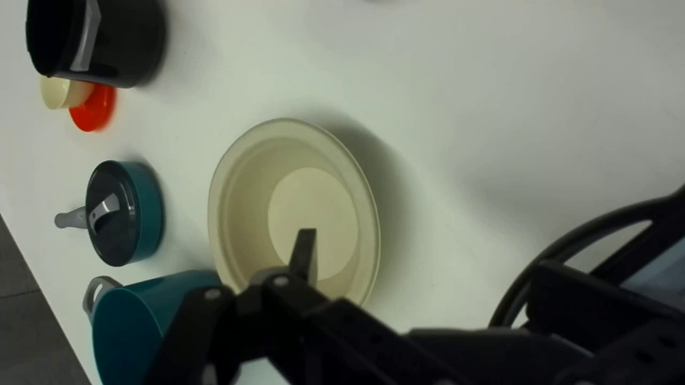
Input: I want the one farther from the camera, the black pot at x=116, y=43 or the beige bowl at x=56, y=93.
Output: The beige bowl is further away.
